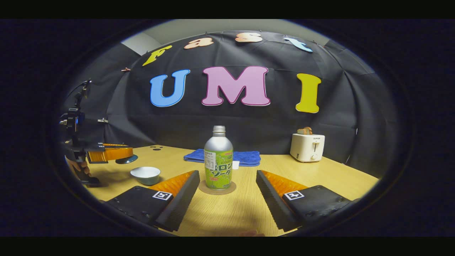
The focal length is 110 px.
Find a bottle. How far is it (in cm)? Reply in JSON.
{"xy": [218, 149], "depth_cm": 23.7}
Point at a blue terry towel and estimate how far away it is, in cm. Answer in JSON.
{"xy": [249, 157], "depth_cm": 50.2}
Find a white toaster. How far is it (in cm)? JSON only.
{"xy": [307, 144], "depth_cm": 40.1}
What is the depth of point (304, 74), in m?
0.46
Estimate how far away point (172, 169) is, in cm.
37.3
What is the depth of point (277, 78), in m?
0.51
